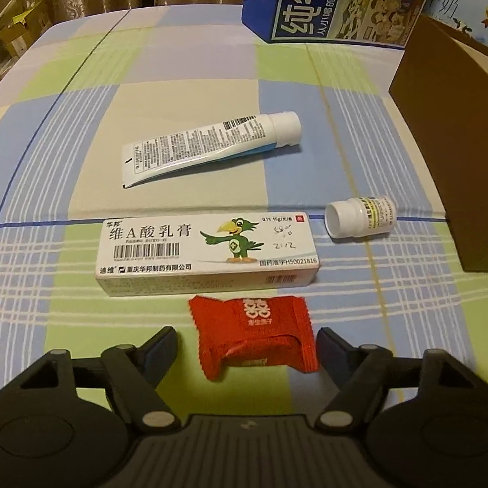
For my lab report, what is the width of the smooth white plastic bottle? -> approximately 2.7 centimeters
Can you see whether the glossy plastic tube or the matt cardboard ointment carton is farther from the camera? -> the glossy plastic tube
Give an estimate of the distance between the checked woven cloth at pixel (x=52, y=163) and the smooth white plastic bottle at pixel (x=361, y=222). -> approximately 25.2 centimeters
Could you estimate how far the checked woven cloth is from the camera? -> approximately 21.3 centimeters
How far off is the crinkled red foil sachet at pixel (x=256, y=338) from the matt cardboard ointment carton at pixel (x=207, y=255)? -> approximately 5.2 centimeters
